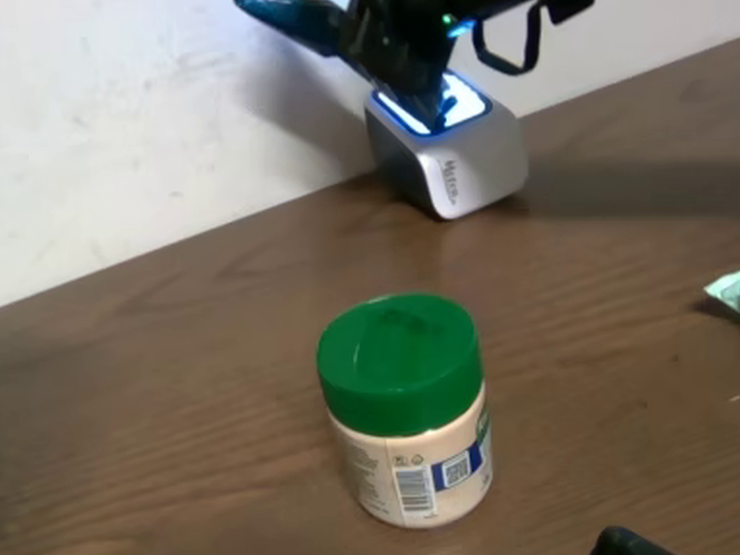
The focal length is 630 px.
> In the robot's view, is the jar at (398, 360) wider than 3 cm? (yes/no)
yes
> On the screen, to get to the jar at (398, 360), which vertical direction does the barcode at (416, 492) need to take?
up
